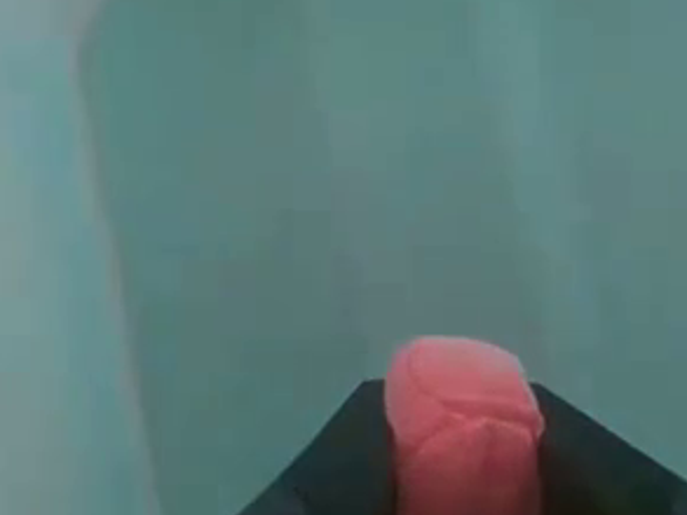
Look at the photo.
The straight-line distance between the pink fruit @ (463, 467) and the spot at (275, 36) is ten centimetres.
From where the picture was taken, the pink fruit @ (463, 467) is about eight centimetres away.
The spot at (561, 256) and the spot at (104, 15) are ten centimetres apart.
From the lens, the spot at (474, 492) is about eight centimetres away.
